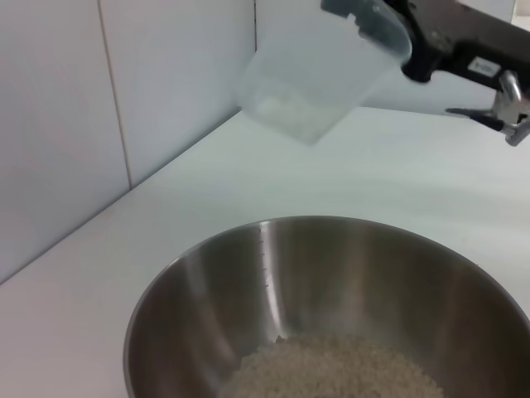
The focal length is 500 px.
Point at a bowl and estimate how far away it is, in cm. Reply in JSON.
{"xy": [215, 282], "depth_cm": 36.0}
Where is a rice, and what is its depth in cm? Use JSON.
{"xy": [339, 369], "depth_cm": 35.8}
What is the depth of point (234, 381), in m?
0.35
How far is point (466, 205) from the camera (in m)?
0.55
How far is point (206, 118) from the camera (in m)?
0.76
